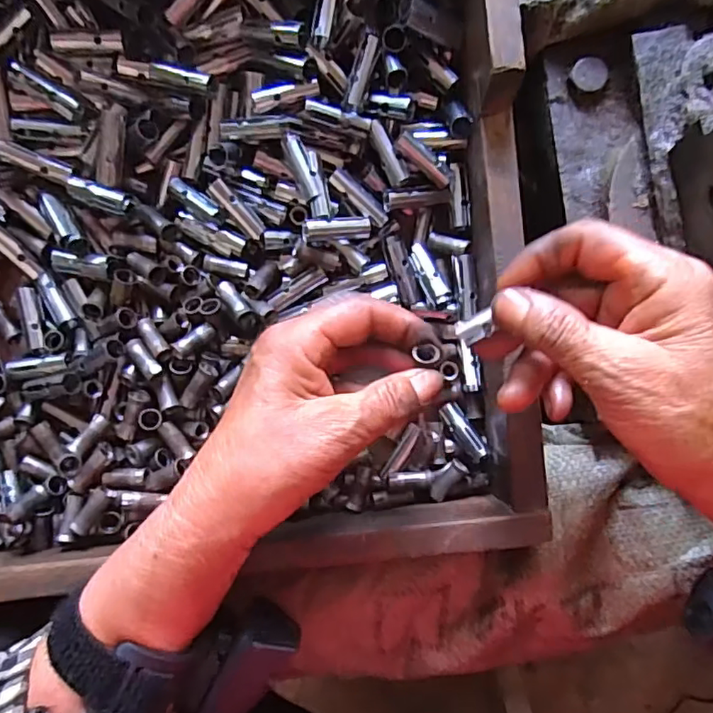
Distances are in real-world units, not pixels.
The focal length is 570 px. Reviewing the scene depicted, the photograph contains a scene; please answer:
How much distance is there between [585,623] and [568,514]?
0.209 ft

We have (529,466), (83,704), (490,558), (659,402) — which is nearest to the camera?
(659,402)

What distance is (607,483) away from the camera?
313 millimetres

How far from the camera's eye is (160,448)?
1.033ft

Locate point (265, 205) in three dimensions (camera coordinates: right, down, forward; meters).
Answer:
(-0.052, -0.086, 0.325)

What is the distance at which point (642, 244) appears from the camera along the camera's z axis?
22.3 centimetres

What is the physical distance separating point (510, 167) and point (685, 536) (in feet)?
0.731

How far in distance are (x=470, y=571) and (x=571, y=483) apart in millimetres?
78

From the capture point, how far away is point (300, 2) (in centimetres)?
29.7

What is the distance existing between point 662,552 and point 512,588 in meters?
0.085

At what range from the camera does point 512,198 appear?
0.958 feet

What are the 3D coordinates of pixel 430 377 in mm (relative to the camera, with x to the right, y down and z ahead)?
(33, 9, 254)

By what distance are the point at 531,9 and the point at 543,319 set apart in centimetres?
18.3

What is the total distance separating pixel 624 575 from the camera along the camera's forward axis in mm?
319

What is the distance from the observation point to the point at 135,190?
12.69 inches

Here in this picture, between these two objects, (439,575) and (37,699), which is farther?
(439,575)

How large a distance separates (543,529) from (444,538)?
5.1 cm

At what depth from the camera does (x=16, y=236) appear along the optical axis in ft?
1.048

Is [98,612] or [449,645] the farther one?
[449,645]

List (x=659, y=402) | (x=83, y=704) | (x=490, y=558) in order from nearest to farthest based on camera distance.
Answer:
(x=659, y=402) → (x=83, y=704) → (x=490, y=558)

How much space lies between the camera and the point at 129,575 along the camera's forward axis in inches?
8.91

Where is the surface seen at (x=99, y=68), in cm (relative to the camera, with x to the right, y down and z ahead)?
(-13.9, -15.5, 30.6)
